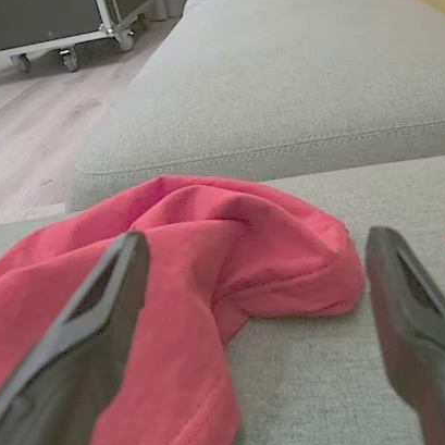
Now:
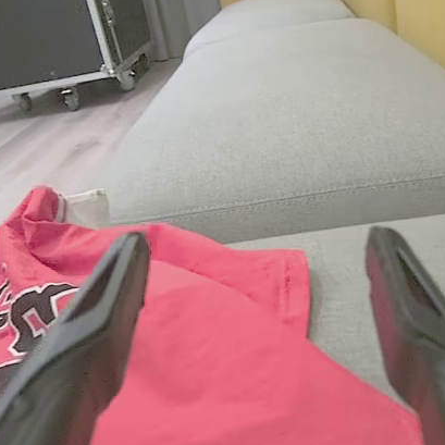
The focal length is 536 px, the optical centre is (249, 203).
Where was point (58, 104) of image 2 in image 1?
[56, 66]
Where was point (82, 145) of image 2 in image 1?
[81, 106]
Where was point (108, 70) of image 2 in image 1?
[106, 29]
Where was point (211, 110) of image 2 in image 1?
[211, 60]
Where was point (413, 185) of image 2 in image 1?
[416, 130]
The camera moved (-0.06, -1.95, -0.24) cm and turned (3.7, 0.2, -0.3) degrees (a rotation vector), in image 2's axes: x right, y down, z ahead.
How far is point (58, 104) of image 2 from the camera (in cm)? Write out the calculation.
Same point in image 1: (56, 66)
Lens distortion: small
Without the rotation = (56, 66) rotated by (-3.7, -0.2, 0.3) degrees = (57, 101)
Shift in y = 101 - 104 = -3 px, too small to triangulate
Depth by eye ≈ 282.8 cm
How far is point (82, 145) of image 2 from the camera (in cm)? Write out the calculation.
Same point in image 1: (81, 106)
Lens distortion: small
Without the rotation = (81, 106) rotated by (-3.7, -0.2, 0.3) degrees = (81, 140)
Shift in y = 140 - 145 = -5 px, too small to triangulate
Depth by eye ≈ 205.2 cm
